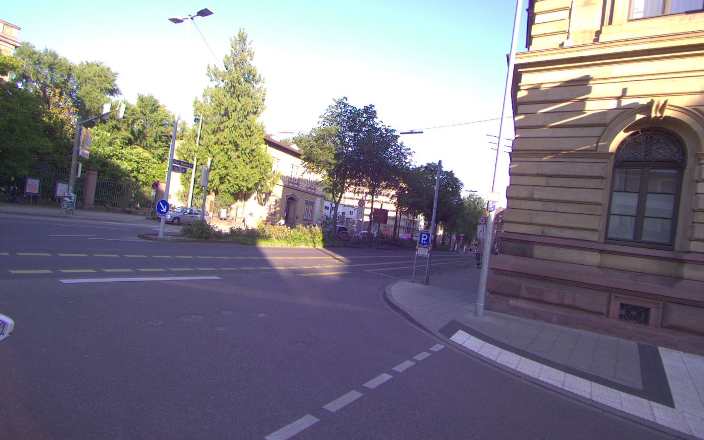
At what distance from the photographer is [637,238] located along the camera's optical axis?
7.71 meters

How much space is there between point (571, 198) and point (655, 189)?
2.18 metres

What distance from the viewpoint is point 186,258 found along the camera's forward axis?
10741 mm

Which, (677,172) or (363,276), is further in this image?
(363,276)

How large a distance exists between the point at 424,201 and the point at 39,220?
110ft

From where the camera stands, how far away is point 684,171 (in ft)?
24.0

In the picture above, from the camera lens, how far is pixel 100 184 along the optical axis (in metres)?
30.8

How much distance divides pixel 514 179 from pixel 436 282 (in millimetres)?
5517

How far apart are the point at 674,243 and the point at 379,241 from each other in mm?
26020

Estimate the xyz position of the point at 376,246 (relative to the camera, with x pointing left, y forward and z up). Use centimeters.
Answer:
(-196, 3117, -141)

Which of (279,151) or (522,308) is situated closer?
(522,308)

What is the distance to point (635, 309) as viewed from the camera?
7267 millimetres

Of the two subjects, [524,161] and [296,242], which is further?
[296,242]

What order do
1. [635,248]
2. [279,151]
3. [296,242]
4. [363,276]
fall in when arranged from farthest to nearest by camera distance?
1. [279,151]
2. [296,242]
3. [363,276]
4. [635,248]

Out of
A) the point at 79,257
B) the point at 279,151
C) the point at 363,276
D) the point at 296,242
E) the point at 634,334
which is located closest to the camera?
the point at 634,334

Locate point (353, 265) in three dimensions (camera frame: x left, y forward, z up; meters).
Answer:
(0.00, 16.20, -1.52)

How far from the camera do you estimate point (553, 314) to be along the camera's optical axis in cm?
772

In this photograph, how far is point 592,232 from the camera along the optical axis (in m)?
7.60

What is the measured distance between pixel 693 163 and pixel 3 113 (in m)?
28.4

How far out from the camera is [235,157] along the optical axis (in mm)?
36923

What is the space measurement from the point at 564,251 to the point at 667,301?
1.88 metres

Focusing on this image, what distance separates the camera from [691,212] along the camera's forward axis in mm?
7120

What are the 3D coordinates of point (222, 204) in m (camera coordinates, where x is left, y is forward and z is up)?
(14.22, 39.24, 2.68)
